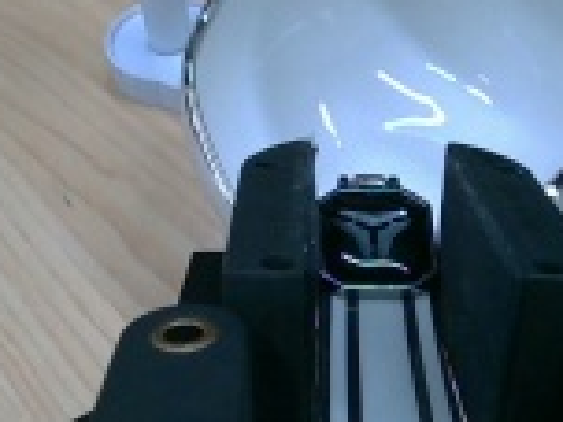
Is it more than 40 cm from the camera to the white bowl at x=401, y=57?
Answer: No.
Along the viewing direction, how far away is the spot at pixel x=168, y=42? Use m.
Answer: That's 0.355 m.
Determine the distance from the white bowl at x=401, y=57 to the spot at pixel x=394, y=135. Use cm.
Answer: approx 2.9 cm
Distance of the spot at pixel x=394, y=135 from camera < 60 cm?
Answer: Yes.
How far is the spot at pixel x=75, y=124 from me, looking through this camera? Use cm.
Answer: Roughly 35.4 cm.
